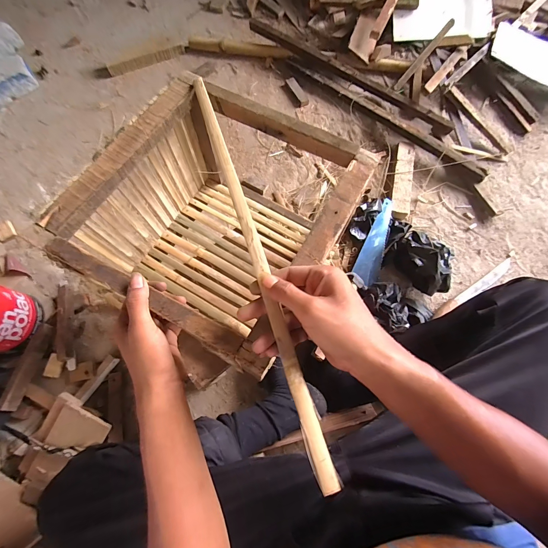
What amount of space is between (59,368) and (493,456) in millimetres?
839

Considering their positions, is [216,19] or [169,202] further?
[216,19]

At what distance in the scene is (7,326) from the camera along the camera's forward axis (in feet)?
2.093

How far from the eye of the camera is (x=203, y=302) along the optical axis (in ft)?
1.790

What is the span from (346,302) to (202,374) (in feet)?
1.287

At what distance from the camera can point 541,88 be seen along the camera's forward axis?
101.5cm

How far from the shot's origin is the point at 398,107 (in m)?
0.969

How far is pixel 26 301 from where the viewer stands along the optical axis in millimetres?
701

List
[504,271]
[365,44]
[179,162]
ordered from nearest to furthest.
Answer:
[179,162] < [504,271] < [365,44]

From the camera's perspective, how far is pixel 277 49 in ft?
3.306

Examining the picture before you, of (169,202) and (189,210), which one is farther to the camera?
(189,210)

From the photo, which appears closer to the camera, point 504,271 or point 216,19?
point 504,271

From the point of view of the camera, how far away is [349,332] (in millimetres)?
244

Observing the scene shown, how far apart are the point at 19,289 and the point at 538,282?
1105mm

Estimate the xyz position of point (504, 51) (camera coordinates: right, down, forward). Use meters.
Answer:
(0.835, -0.806, 1.062)

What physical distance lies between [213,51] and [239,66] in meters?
0.103

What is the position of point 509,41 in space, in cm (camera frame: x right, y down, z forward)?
(84.5, -83.3, 105.2)

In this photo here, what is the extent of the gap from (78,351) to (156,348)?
55.5cm

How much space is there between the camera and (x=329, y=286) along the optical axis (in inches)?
10.51

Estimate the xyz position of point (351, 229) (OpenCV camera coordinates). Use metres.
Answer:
(0.220, -0.126, 0.832)

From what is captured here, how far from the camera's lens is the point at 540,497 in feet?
0.819

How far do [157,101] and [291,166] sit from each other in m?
0.550

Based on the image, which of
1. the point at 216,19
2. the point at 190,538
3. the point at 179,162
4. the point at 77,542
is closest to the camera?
the point at 190,538
